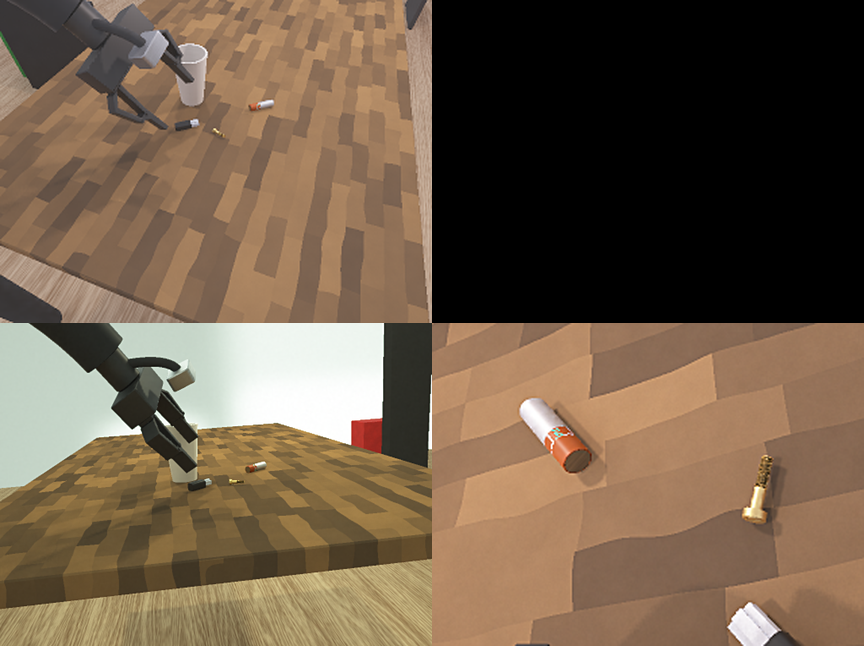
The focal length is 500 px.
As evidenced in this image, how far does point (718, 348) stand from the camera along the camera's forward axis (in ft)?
0.768

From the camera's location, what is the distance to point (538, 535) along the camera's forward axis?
252 millimetres

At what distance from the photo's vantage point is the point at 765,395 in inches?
8.28

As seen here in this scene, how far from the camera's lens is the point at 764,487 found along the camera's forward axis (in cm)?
18.9

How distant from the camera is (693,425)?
226 millimetres

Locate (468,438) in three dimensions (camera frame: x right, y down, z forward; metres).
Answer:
(-0.099, -0.027, 0.308)

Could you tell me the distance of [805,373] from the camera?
20.3 centimetres

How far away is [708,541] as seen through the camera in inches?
7.92

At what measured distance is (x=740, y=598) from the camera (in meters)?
0.186

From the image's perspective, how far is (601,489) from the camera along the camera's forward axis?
24.2 centimetres
